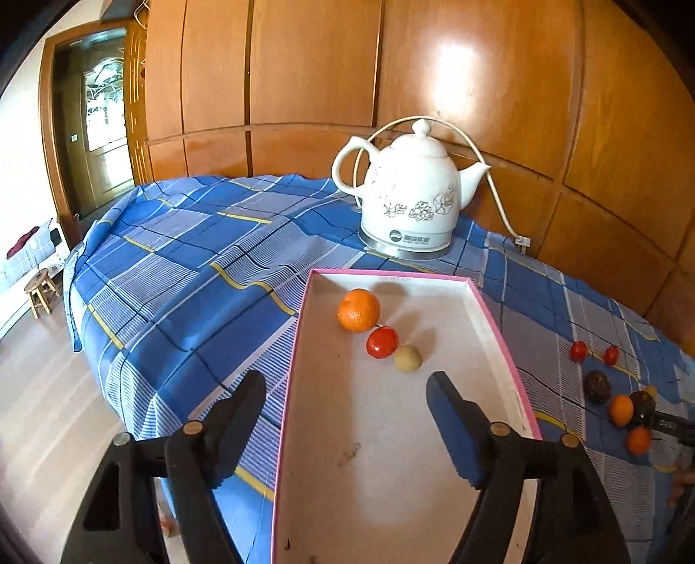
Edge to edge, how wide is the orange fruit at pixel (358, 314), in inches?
About 1.5 in

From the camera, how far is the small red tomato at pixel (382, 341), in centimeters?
About 23.0 cm

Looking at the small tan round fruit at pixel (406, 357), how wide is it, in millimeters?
About 23 mm

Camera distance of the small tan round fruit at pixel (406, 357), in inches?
About 8.9 in

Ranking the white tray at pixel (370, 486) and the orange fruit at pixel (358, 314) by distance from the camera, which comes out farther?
The orange fruit

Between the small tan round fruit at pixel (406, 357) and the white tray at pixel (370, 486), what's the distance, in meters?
About 0.114 m

